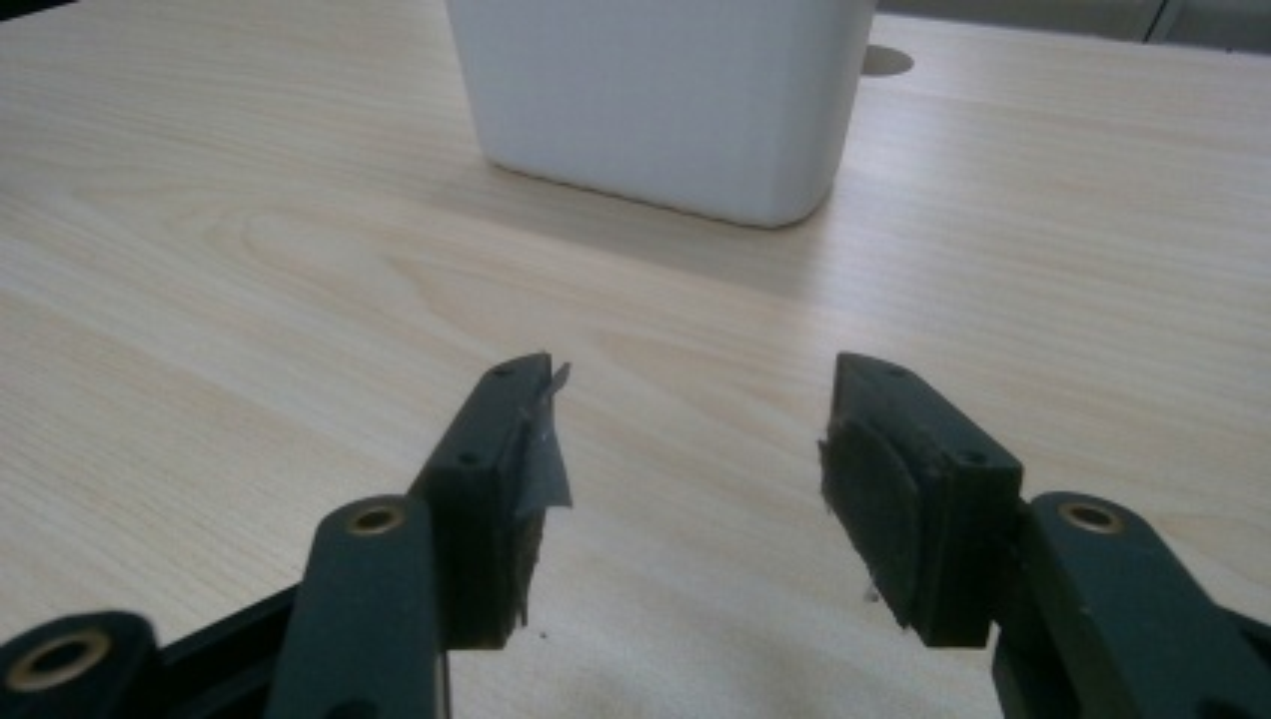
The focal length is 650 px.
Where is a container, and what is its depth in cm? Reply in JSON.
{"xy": [660, 97], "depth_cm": 21.1}
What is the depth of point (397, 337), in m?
0.199
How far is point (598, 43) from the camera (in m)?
0.208
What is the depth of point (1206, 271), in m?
0.211
